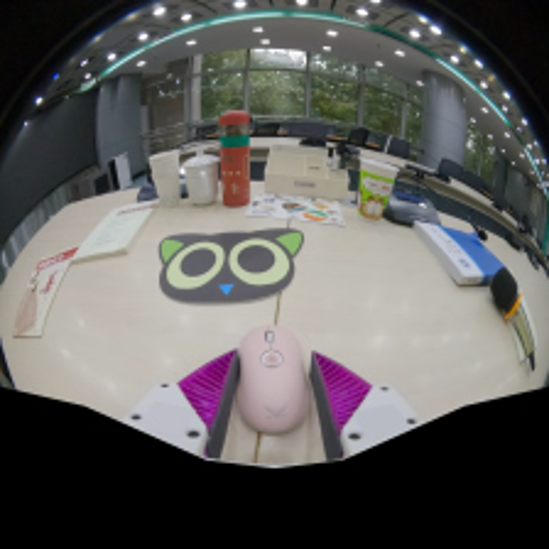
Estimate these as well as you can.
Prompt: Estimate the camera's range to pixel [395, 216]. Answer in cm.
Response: 44 cm

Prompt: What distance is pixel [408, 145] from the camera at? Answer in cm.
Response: 222 cm

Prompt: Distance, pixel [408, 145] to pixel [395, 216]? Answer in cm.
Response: 298 cm

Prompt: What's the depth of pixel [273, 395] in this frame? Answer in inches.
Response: 5 in

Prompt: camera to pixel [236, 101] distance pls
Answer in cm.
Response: 349 cm

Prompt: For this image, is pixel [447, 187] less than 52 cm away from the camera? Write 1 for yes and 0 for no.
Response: 0

